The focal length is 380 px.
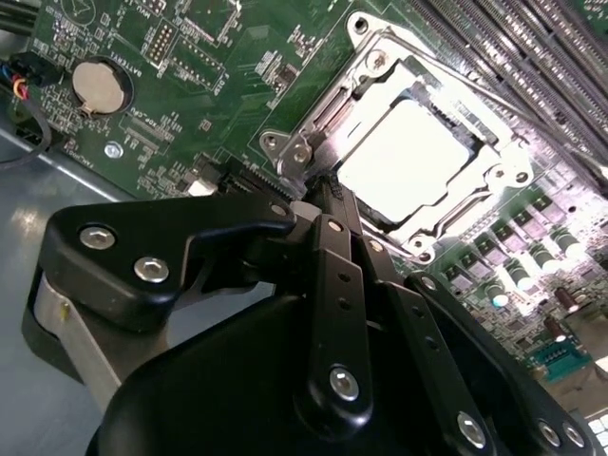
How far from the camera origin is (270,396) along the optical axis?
0.065 m

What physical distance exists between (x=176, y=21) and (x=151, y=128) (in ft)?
0.147

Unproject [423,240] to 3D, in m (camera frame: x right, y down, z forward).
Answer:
(0.056, 0.007, 0.177)

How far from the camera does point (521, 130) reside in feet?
0.502

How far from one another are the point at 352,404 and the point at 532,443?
1.72 inches

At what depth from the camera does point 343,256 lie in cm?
10.7

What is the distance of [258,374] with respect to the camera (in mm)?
68

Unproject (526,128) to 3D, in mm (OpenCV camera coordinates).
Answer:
(91, -39, 152)

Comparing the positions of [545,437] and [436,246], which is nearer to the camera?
[545,437]

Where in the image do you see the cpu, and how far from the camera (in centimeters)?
(407,156), 15.3 centimeters

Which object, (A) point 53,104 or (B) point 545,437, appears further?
(A) point 53,104

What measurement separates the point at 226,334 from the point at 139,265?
0.072ft

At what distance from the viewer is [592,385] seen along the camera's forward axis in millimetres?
200

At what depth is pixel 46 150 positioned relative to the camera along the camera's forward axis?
0.507ft

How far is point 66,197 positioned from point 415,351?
162mm

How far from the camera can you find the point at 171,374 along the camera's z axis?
61mm

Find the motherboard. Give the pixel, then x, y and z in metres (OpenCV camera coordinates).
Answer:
(218, 58), at (-0.032, -0.064, 0.145)

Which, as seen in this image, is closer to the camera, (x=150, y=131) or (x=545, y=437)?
(x=545, y=437)

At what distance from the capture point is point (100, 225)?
0.078m
